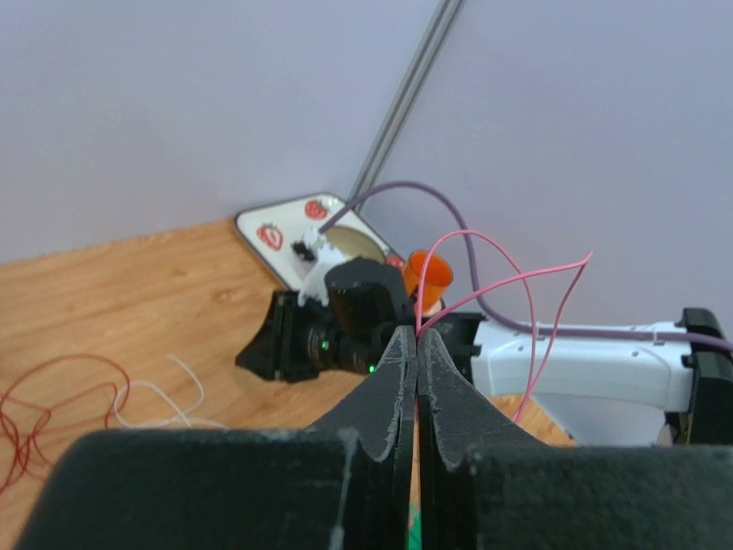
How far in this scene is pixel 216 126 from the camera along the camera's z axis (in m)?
0.735

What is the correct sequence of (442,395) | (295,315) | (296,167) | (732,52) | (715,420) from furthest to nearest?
1. (296,167)
2. (732,52)
3. (295,315)
4. (715,420)
5. (442,395)

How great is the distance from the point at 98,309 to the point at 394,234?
591 mm

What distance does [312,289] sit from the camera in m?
0.543

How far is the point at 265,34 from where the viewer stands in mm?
676

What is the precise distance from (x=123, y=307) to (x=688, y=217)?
800 mm

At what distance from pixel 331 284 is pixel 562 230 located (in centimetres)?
52.4

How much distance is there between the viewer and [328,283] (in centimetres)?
45.4

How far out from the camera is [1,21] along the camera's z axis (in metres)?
0.492

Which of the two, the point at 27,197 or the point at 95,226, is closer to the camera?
the point at 27,197

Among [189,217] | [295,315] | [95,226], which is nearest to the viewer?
[295,315]

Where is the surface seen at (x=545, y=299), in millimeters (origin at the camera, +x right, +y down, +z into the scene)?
(324, 44, 872)

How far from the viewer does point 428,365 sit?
10.9cm

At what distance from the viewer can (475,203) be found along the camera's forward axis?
927 mm

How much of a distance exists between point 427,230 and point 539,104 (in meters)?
0.338

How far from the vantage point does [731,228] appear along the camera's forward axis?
0.644m

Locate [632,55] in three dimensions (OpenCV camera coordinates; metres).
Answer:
(0.382, -0.316, 0.678)

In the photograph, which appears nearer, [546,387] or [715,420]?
[715,420]

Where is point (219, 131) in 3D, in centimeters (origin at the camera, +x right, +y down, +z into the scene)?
(-21.0, -20.7, 74.7)

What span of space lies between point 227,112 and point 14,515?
52.8 cm

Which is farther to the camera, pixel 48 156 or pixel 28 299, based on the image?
pixel 28 299

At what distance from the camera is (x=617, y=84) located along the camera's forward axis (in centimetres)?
70.1

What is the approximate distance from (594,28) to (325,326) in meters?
0.594
